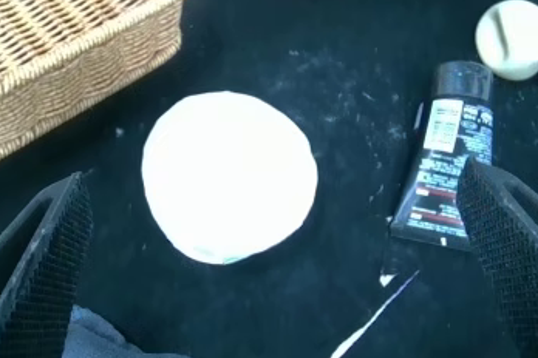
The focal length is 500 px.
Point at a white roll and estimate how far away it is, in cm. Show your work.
Position in the image: (231, 170)
Edges: (147, 200), (310, 146)
Size in the image = sqrt((310 - 147)**2 + (200 - 146)**2) = 172 px
Physical size ~ 10.5 cm
Distance from the camera = focal length * physical size / size in the image = 500 * 10.5 / 172 = 30.5 cm
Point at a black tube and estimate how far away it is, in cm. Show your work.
Position in the image: (453, 119)
Edges: (429, 241), (471, 63)
Size in the image = sqrt((471 - 429)**2 + (241 - 63)**2) = 183 px
Physical size ~ 12.8 cm
Distance from the camera = focal length * physical size / size in the image = 500 * 12.8 / 183 = 35.0 cm
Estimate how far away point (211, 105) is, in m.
0.301
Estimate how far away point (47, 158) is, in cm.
31.4
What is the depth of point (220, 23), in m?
0.376
